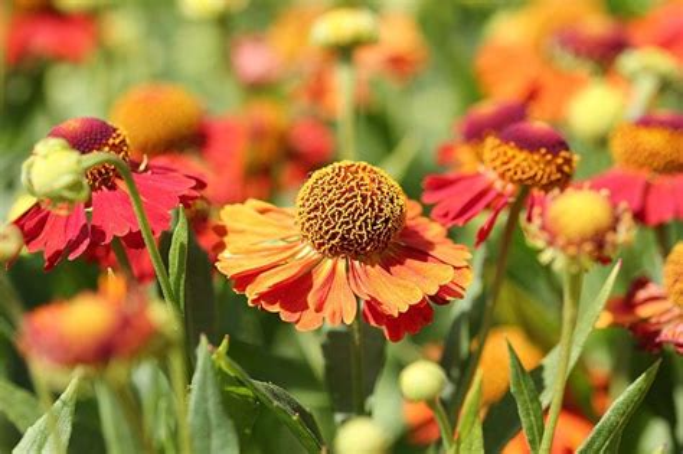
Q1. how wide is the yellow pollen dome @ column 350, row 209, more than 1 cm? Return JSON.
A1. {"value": true}

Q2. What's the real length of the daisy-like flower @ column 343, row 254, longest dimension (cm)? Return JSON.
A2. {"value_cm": 4.7}

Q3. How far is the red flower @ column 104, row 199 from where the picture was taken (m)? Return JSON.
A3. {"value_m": 0.351}

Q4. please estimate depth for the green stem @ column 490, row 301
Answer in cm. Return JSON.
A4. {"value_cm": 36.8}

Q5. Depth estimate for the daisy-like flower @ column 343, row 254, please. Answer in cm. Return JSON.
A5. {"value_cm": 35.4}

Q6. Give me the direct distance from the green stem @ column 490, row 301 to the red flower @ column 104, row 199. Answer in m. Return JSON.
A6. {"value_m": 0.079}

